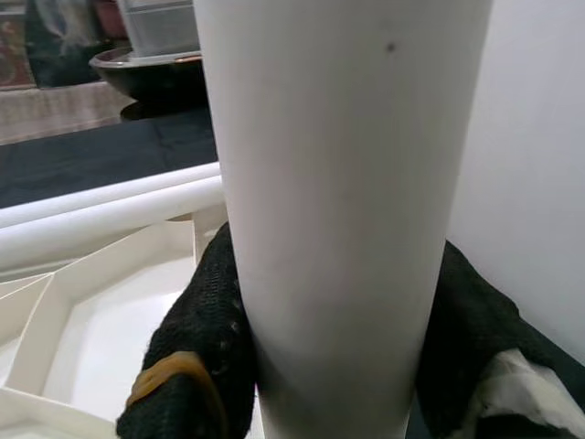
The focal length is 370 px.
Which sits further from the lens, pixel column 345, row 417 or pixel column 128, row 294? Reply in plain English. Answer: For pixel column 128, row 294 versus pixel column 345, row 417, the deeper object is pixel column 128, row 294.
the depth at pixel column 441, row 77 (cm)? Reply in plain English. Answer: The estimated depth of pixel column 441, row 77 from the camera is 5.0 centimeters.
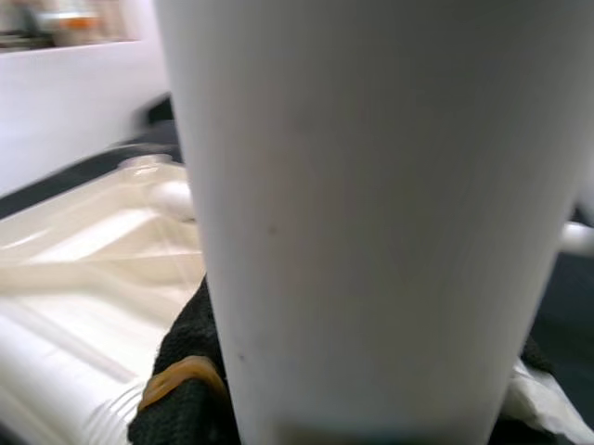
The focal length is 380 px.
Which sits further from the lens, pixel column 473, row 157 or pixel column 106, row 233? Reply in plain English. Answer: For pixel column 106, row 233 versus pixel column 473, row 157, the deeper object is pixel column 106, row 233.
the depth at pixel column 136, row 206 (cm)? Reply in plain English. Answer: The estimated depth of pixel column 136, row 206 from the camera is 42.4 centimeters.
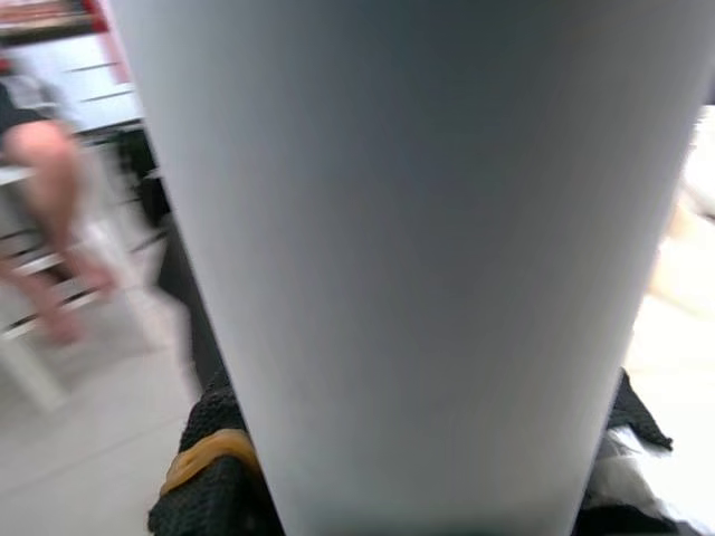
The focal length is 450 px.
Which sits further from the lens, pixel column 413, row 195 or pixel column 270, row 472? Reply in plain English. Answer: For pixel column 270, row 472 versus pixel column 413, row 195, the deeper object is pixel column 270, row 472.
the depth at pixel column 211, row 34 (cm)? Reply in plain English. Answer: The estimated depth of pixel column 211, row 34 from the camera is 3.9 centimeters.
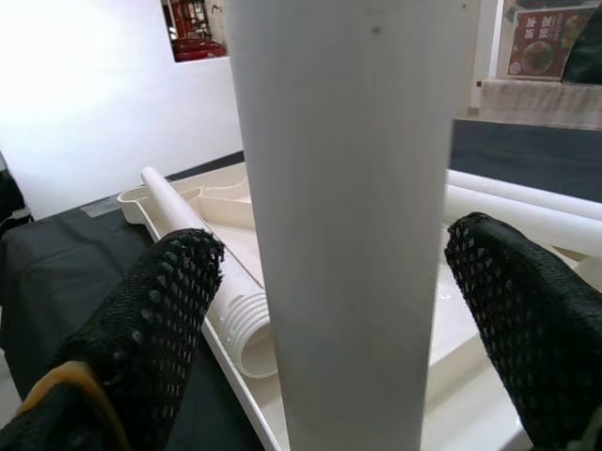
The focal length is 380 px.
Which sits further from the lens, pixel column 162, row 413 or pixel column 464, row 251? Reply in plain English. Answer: For pixel column 464, row 251 versus pixel column 162, row 413, the deeper object is pixel column 464, row 251.
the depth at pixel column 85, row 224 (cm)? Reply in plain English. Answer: The estimated depth of pixel column 85, row 224 from the camera is 47.5 centimeters.
